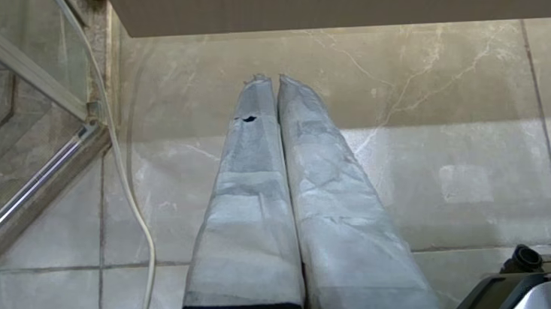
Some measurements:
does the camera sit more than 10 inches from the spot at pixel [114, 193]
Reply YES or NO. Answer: YES
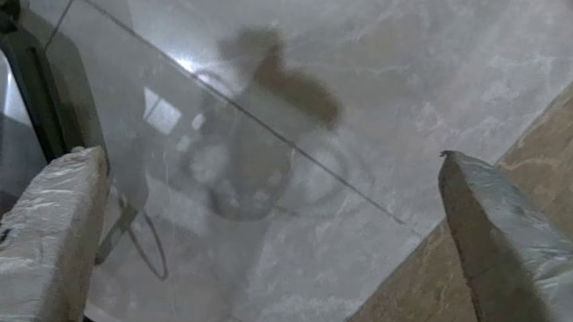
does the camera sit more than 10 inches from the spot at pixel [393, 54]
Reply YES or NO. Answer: YES
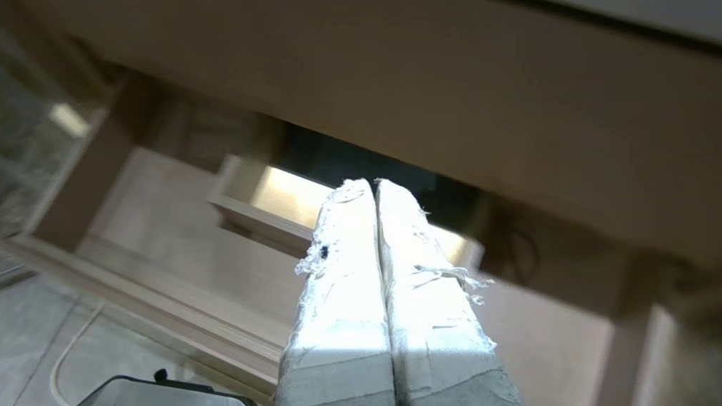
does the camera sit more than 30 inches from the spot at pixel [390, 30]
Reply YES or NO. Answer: NO
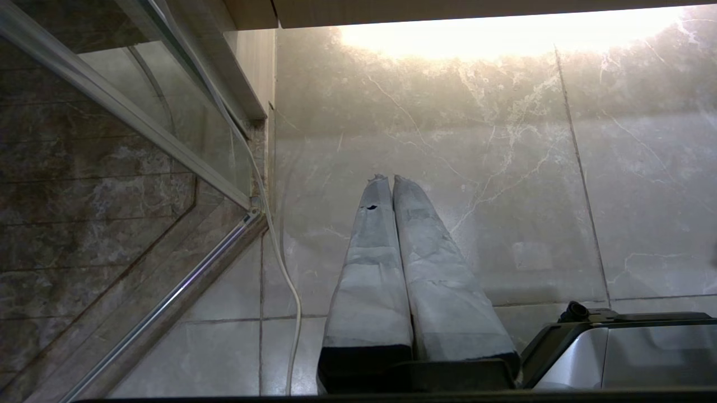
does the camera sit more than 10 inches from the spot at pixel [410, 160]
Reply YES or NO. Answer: YES
